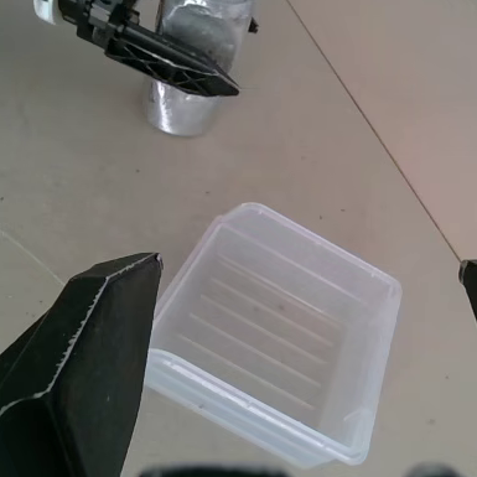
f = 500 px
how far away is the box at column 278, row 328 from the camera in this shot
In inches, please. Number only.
11.0
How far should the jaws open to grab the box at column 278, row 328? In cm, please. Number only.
11.5
